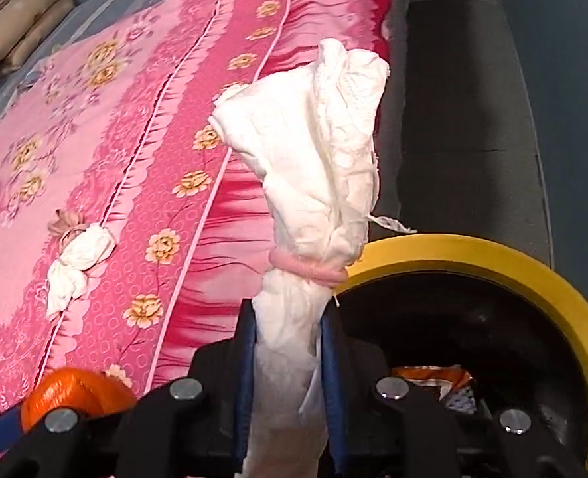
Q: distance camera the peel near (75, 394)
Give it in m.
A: Depth: 0.151 meters.
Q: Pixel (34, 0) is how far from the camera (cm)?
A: Its depth is about 148.3 centimeters.
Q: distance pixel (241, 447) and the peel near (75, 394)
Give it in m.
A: Estimated: 0.120 meters.
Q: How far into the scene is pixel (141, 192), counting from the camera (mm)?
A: Depth: 543 millimeters.
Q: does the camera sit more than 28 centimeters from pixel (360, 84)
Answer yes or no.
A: no
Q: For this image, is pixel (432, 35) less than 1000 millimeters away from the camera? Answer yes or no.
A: no
